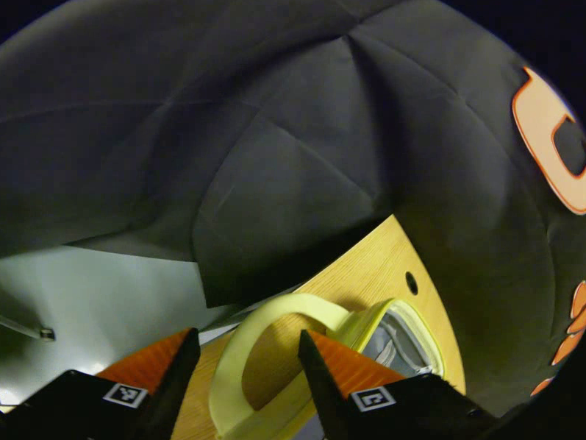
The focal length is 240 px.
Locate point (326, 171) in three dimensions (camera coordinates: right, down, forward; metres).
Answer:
(0.087, -0.142, 0.589)

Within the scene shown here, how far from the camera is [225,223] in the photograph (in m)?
0.75

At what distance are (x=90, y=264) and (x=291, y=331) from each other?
3.145 ft

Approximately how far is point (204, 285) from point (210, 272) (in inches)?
5.15

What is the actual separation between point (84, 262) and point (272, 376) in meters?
0.98

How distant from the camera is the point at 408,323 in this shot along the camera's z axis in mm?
230

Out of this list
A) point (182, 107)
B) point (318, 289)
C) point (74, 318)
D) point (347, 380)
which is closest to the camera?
point (347, 380)

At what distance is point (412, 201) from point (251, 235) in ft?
1.61

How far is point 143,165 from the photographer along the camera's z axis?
504 millimetres

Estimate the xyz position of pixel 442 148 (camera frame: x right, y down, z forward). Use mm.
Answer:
(327, -178, 411)

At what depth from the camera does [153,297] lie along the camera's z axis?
0.78m

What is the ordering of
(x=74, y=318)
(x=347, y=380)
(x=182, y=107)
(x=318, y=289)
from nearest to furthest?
(x=347, y=380), (x=318, y=289), (x=182, y=107), (x=74, y=318)

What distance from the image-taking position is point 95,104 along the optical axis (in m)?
0.27

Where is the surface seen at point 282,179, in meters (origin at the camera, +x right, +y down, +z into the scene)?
(-0.025, -0.123, 0.629)

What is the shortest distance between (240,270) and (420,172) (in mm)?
689

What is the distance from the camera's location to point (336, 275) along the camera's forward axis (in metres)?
0.29

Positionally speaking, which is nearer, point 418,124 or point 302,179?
point 418,124

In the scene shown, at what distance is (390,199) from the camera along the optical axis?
1.844ft

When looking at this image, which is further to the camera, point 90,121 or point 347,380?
point 90,121

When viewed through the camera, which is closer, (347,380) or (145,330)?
(347,380)

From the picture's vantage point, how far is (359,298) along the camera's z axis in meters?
0.29

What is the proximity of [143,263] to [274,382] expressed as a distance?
949 mm

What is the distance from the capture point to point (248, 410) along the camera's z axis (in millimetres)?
96
